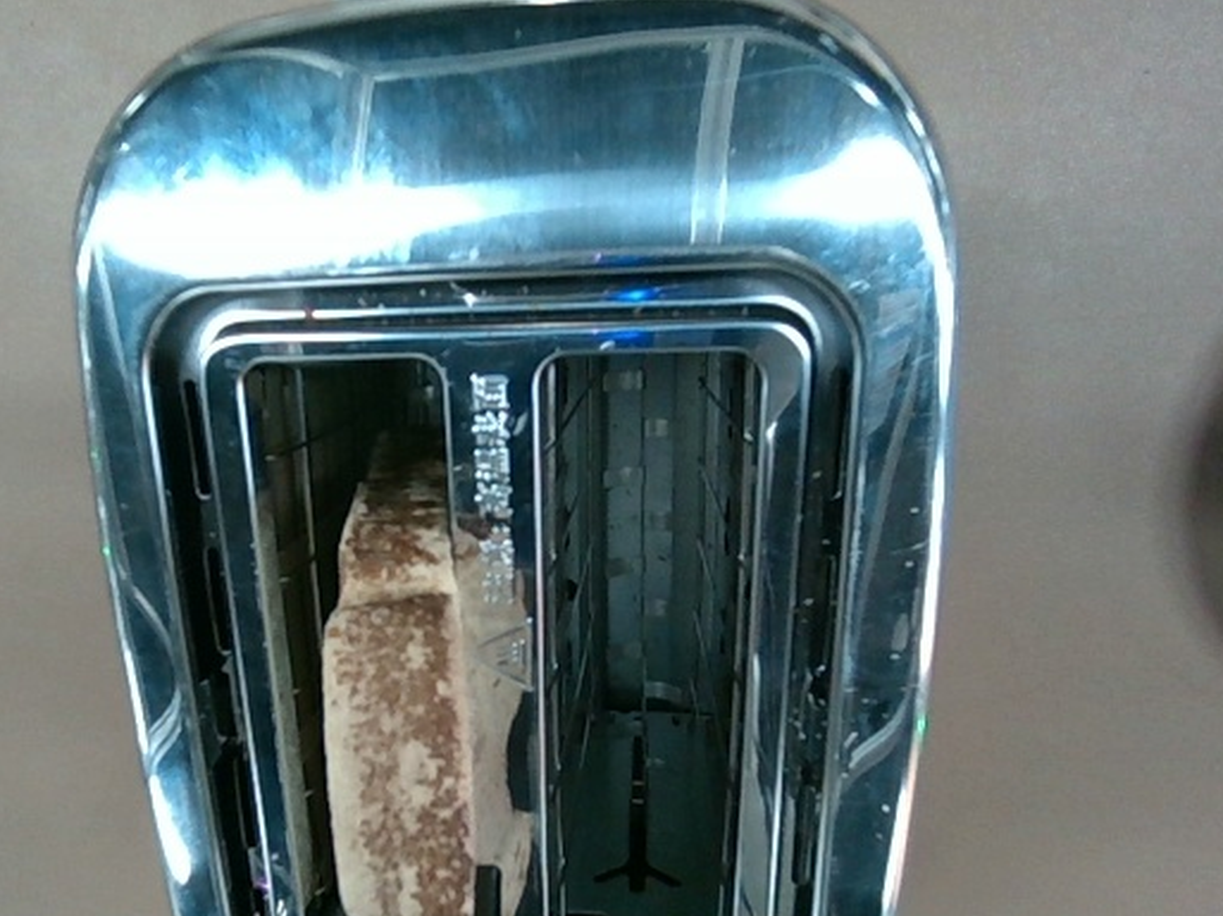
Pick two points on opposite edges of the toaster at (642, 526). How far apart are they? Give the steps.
Real size ≈ 14.9 cm
Edge pixels: (98, 500), (941, 541)
Apparent size = √((941 − 98)² + (541 − 500)²) = 844 px
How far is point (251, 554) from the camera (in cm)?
17.0
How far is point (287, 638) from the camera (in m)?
0.178
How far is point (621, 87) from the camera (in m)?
0.135
